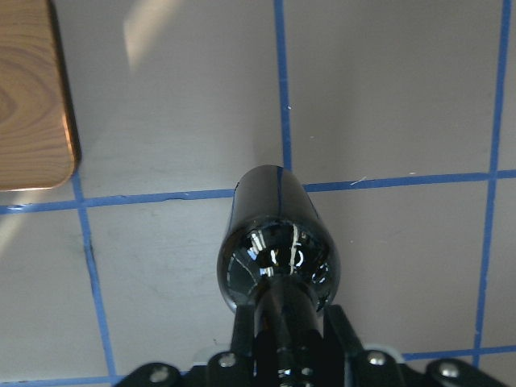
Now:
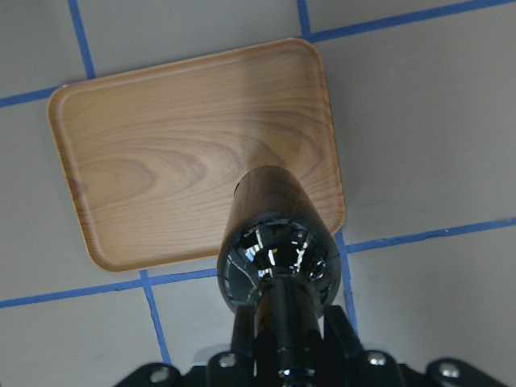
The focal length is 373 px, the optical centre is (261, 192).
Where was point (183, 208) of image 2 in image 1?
out of view
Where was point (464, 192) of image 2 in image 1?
[204, 156]
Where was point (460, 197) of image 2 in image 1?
[200, 161]
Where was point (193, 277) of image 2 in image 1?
out of view
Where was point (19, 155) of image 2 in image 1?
out of view
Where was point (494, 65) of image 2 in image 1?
[232, 28]
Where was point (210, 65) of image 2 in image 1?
out of view
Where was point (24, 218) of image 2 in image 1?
out of view
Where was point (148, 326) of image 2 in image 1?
out of view
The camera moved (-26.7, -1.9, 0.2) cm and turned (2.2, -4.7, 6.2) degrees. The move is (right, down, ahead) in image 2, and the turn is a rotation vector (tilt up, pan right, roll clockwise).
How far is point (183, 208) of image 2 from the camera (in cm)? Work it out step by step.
In image 1: out of view, so can't triangulate
Depth ≈ 44.0 cm
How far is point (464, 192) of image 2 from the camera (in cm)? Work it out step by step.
In image 1: (204, 156)
Lens distortion: small
Corrected for the turn = (204, 156) rotated by (-2.2, 4.7, -6.2) degrees = (232, 175)
Parallax in x = 232 - 464 = -232 px
Pixels from centre = 232 - 261 = -29 px
Depth = (focal length · move right - pixels from centre · move ahead) / parallax = (373 · (-26.7) - (-29) · 0.2) / (-232) = (-9959.1 - (-5.8)) / (-232) = -9953.3 / (-232) = 42.9 cm
